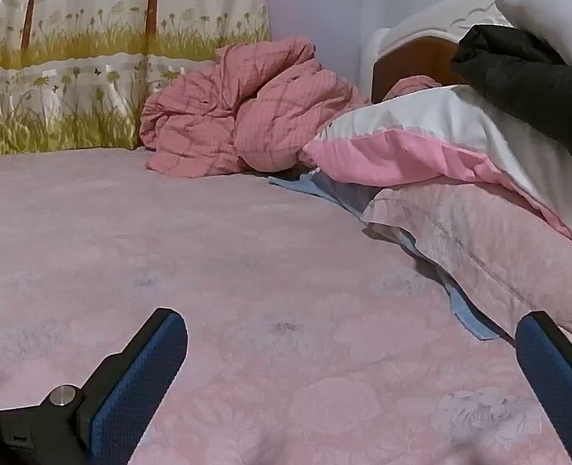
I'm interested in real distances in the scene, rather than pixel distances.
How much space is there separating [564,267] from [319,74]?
2.618 feet

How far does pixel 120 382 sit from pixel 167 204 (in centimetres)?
67.3

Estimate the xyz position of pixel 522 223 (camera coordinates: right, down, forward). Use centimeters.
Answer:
(20.2, -0.5, 29.1)

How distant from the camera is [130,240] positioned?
1.812ft

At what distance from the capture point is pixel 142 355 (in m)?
0.089

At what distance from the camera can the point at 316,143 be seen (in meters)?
0.725

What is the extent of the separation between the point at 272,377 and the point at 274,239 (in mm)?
297

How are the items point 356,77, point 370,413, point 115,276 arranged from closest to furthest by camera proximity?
point 370,413 < point 115,276 < point 356,77

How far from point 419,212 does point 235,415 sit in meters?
0.313

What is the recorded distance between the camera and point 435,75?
1.003m

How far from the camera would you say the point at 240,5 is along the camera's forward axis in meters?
1.239

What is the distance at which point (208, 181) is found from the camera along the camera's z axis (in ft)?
2.958

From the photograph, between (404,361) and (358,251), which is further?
(358,251)

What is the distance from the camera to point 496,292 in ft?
0.992

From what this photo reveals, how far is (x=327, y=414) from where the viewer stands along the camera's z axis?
243 millimetres

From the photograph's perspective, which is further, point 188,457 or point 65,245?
point 65,245

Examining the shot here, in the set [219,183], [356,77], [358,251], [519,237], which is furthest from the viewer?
[356,77]

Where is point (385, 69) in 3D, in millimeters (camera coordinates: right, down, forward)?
(346, -584, 1282)

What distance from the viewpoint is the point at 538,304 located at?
9.99 inches

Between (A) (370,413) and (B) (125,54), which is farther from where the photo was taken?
(B) (125,54)

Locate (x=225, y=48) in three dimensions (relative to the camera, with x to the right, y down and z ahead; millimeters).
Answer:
(-205, -564, 1115)

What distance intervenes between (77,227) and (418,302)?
0.532 meters

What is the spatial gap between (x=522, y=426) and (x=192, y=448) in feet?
0.690
